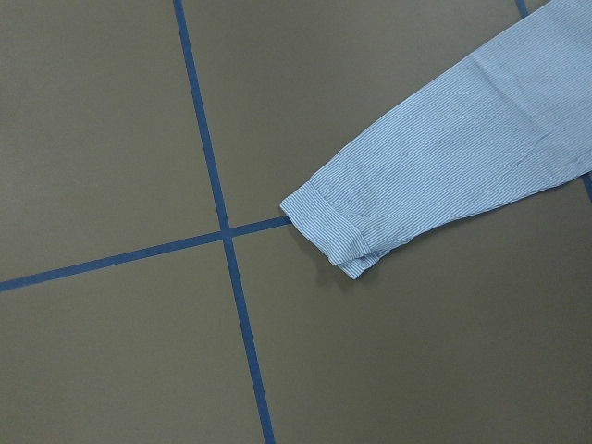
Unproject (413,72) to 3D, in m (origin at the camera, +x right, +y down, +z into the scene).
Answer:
(0.135, -0.176, 0.498)

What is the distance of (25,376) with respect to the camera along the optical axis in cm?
43.8

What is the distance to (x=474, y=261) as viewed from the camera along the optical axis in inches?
18.03

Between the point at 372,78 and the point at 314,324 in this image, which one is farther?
the point at 372,78

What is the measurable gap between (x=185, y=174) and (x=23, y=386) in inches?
10.74

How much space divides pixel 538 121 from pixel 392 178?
7.15 inches

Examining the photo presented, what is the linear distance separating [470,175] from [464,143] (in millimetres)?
37

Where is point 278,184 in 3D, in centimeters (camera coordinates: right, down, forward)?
(-1.9, -4.4, 47.5)

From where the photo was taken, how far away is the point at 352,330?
0.445 metres

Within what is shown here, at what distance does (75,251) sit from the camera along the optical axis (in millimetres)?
461

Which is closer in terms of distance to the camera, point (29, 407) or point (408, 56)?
point (29, 407)

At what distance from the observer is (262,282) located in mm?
455

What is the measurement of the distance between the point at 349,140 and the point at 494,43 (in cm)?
20.9

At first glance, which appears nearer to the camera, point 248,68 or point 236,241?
point 236,241

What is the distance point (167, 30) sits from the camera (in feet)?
1.672

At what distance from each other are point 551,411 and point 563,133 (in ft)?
0.979

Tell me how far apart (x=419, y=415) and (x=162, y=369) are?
0.864 ft

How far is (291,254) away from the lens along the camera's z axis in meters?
0.460

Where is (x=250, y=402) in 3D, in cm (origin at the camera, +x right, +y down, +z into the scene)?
(-4.7, 17.9, 43.2)

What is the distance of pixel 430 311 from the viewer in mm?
449

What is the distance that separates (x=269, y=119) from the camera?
488 mm
